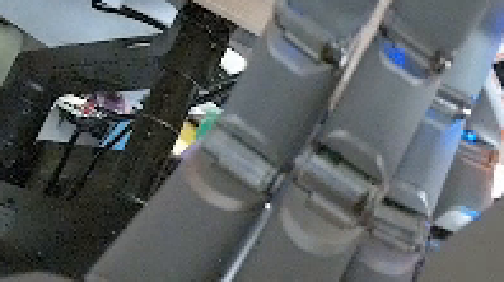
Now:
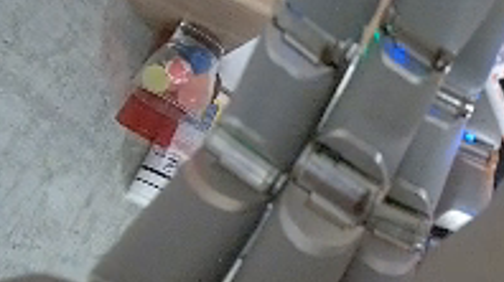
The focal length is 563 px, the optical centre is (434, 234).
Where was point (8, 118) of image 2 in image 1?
out of view
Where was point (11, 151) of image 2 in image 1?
out of view
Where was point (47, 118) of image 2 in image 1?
out of view
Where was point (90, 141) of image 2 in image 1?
out of view
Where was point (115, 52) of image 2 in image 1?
out of view
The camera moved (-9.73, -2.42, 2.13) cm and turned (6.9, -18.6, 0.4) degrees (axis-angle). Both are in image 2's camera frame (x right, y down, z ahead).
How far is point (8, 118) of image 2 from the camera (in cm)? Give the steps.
Same point in image 1: out of view, so can't triangulate
Depth by eye ≈ 64.7 cm
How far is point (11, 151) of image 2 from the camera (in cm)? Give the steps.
Same point in image 1: out of view, so can't triangulate
Depth by eye ≈ 66.8 cm
